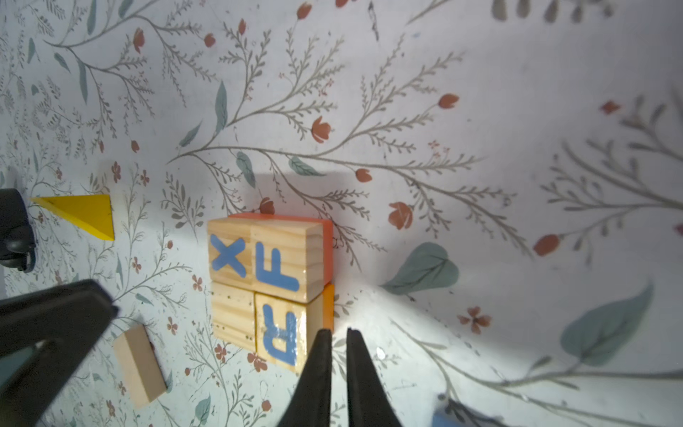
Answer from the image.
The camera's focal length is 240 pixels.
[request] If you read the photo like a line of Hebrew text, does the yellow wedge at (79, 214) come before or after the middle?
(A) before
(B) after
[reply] (B)
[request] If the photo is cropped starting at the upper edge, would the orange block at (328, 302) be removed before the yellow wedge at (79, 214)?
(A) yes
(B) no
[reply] (B)
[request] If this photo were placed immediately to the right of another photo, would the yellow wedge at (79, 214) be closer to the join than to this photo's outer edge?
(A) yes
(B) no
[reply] (A)
